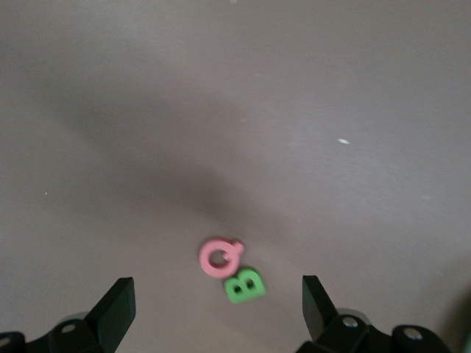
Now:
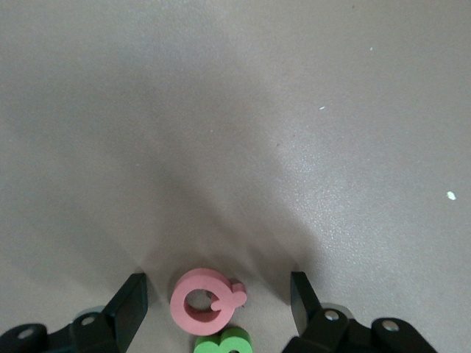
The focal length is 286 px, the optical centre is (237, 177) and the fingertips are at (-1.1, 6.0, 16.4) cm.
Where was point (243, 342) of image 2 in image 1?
[252, 272]
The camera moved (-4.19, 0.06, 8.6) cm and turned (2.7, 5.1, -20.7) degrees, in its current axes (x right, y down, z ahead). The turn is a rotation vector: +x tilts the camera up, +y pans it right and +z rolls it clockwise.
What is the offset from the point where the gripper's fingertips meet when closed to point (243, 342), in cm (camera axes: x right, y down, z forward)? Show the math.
Same point in image 1: (252, 272)
Lens distortion: small
With the camera's turn undone = (252, 272) rotated by (-2.7, -5.1, 20.7) degrees = (189, 282)
Shift in y = 282 - 342 = -60 px
Pixels from centre = 282 - 177 = 105 px
Depth = (focal length × move down - pixels from centre × move ahead) / shift = (286 × 0.06 - 105 × 8.6) / (-60) = (17.16 - 903) / (-60) = -885.84 / (-60) = 14.8 cm
Right of the camera = (x - centre x) × depth / focal length = (243 - 237) × 14.8 / 286 = 0.3 cm
Down from the camera = (y - centre y) × depth / focal length = (342 - 177) × 14.8 / 286 = 8.5 cm
From the fingertips = (right, down, depth) - fingertips = (0.3, 8.5, 14.8) - (-1.1, 6.0, 16.4) = (1.4, 2.5, -1.6) cm
If I closed now, would that point be between the fingertips? no
